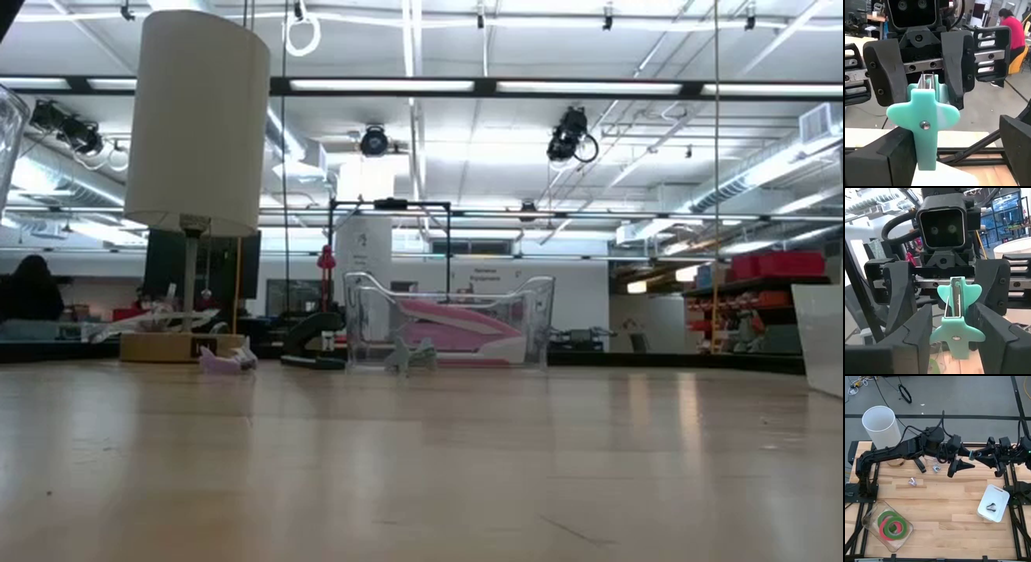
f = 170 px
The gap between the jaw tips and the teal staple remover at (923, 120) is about 3.8 centimeters.
